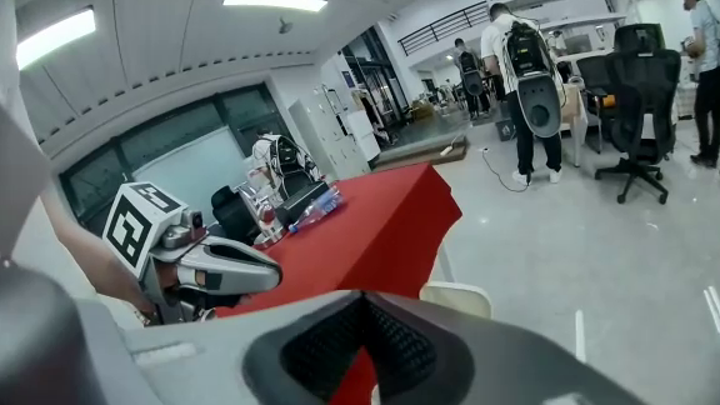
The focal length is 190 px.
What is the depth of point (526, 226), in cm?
106.6
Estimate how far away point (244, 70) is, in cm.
246.3
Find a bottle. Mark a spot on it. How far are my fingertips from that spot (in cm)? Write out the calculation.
Where the fingertips would meet: at (349, 287), depth ~ 10.7 cm
Bottle: at (330, 199), depth ~ 65.3 cm
Ahead = object depth - fingertip depth = 65.3 - 10.7 = 54.6 cm
Right of the fingertips ~ -10.1 cm
Down from the fingertips ~ -5.0 cm
Total distance = sqrt(ahead**2 + right**2 + down**2) = sqrt(54.6**2 + (-10.1)**2 + (-5.0)**2) = 55.8 cm
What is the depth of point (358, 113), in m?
3.638
